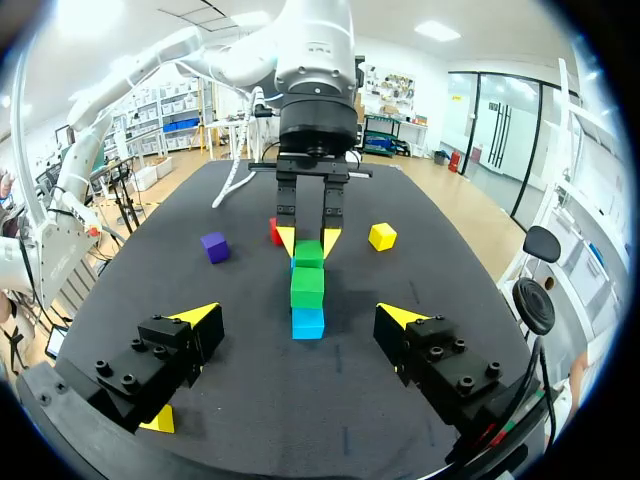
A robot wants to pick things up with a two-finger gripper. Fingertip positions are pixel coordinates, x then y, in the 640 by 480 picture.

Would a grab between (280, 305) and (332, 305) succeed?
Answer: Yes

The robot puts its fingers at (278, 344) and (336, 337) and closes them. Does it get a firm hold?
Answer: No

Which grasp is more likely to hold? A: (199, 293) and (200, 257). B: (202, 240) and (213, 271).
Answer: B

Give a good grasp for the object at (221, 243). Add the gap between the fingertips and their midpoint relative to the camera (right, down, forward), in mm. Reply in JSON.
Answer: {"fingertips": [[200, 257], [231, 244]], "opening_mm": 53, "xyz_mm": [-133, 27, 290]}

